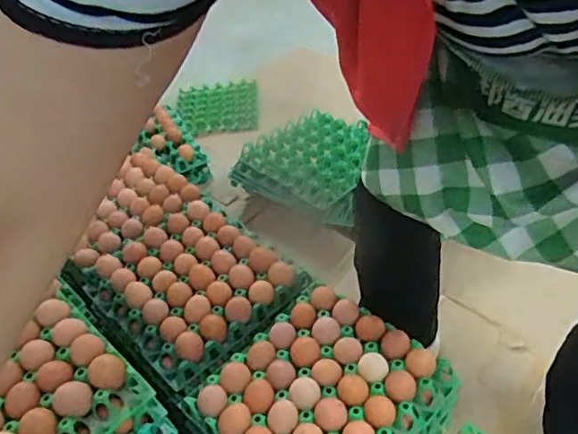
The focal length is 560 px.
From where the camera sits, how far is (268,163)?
1.278 meters

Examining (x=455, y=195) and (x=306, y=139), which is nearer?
(x=455, y=195)

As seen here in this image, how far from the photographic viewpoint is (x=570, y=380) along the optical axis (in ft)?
2.179

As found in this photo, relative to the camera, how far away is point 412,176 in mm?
620

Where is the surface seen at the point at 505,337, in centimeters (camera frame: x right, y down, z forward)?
(40.0, 22.3, 101.7)

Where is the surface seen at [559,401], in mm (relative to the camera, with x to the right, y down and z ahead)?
(344, 234, 697)

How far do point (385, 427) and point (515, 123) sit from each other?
0.406 m

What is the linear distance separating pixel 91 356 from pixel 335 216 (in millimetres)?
657

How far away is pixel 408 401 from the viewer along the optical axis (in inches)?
28.61

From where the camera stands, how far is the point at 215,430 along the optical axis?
729mm

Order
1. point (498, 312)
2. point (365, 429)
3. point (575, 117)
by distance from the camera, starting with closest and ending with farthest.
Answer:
1. point (575, 117)
2. point (365, 429)
3. point (498, 312)

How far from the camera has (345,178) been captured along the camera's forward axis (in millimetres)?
1178

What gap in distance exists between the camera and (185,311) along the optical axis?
85.6 centimetres

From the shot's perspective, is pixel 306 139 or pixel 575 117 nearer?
pixel 575 117

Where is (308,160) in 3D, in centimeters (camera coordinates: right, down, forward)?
(4.5, -12.9, 127.3)

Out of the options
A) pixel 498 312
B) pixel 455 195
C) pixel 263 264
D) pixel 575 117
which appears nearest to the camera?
pixel 575 117

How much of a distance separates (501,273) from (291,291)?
1.943 ft

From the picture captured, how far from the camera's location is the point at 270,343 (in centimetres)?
81.0

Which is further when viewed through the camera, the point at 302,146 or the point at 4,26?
the point at 302,146

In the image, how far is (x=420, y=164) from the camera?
611 millimetres

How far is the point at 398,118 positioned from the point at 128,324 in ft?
2.240

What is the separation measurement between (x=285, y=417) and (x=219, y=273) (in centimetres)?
27.1

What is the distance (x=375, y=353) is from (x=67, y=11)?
640mm
